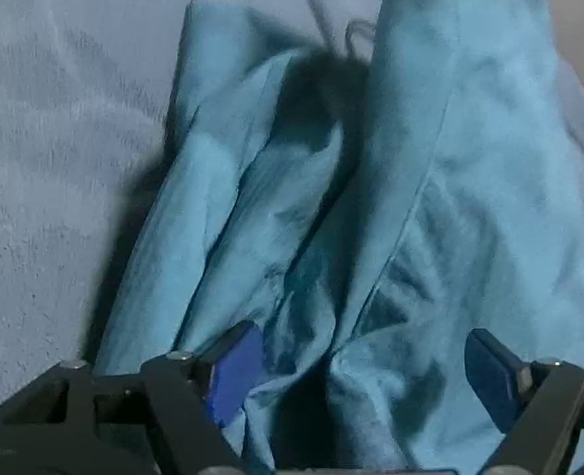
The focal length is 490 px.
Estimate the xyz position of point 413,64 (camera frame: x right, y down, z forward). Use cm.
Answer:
(4.6, -6.7, 17.7)

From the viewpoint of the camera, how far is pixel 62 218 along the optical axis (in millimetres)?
175

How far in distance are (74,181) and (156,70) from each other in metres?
0.087

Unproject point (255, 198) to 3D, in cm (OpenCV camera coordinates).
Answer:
(-1.3, -1.4, 18.0)

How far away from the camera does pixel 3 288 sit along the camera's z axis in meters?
0.148

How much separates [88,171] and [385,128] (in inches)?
4.82

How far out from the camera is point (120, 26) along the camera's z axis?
9.48 inches

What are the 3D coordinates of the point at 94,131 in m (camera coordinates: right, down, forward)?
(-0.089, -0.046, 0.203)

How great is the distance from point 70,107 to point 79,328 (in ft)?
0.336

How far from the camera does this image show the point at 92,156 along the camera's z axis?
0.645 ft

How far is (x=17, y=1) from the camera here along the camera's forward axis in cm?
20.4

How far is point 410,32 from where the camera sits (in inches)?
7.09

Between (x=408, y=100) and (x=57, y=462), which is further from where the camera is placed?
(x=408, y=100)

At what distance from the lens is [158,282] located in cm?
15.5

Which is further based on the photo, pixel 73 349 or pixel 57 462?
pixel 73 349

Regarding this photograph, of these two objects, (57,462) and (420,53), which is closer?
(57,462)

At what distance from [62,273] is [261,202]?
7.8 centimetres

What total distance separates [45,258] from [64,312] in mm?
22

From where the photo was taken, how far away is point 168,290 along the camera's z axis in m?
0.155

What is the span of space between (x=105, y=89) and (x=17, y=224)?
0.283 ft

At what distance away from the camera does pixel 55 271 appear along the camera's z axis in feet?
0.533
